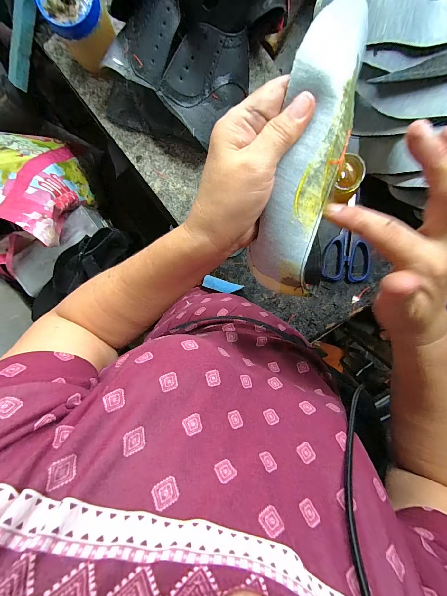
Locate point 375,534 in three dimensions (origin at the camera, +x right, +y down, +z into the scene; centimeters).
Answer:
(9.9, 15.5, 17.3)

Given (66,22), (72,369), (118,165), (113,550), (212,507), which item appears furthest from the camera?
(118,165)

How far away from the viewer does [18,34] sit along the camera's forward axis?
1.288 feet

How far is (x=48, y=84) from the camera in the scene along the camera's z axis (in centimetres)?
63.6

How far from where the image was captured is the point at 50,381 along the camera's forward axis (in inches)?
7.01

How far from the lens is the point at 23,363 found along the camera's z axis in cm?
18.5

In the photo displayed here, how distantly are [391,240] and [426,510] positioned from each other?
244 mm

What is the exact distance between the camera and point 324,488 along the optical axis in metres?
0.188

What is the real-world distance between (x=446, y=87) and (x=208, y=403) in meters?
0.442

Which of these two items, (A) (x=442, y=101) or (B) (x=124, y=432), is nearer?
(B) (x=124, y=432)

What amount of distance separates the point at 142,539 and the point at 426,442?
272 millimetres

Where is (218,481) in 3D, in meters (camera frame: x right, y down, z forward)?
(-0.003, 0.110, 0.155)

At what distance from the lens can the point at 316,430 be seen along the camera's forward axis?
221 millimetres

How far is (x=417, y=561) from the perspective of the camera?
7.38 inches

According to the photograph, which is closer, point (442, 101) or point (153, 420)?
point (153, 420)

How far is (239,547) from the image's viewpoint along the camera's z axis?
130 mm

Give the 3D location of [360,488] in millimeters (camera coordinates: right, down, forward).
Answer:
(101, 140, 193)

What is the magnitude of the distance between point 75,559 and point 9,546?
2.7 centimetres

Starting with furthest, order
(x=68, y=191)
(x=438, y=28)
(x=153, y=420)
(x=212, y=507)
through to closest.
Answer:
(x=68, y=191)
(x=438, y=28)
(x=153, y=420)
(x=212, y=507)

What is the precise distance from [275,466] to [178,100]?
430mm

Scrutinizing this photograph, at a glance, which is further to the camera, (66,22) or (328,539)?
(66,22)

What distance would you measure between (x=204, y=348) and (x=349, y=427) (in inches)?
5.72

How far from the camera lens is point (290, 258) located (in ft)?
0.600
